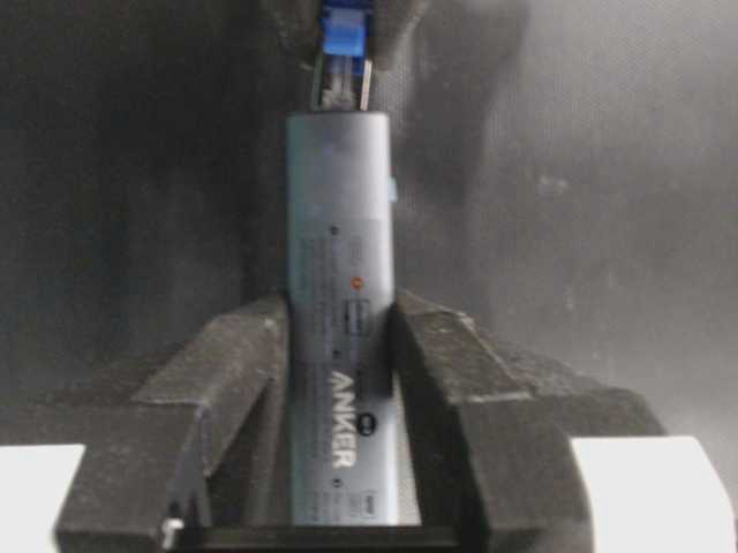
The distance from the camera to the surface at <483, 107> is seventeen centimetres.
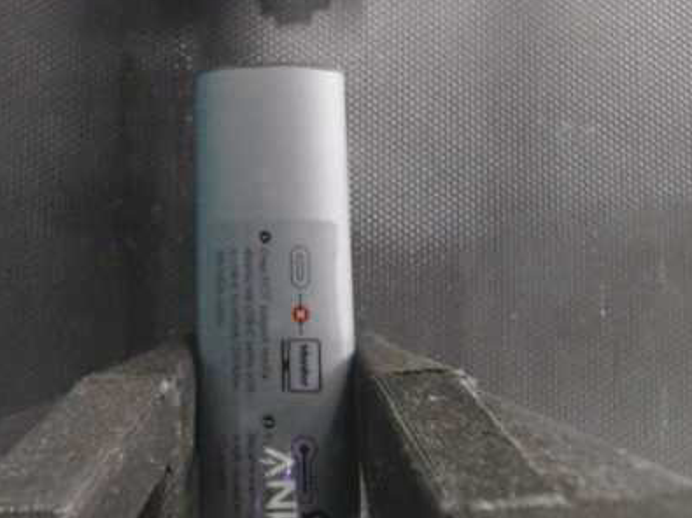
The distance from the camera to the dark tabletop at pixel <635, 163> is nineteen centimetres.
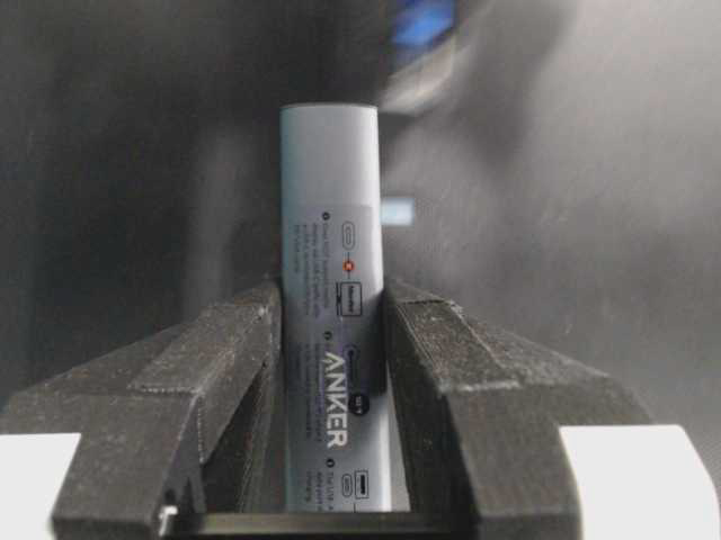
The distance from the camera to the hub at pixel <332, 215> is fourteen centimetres.
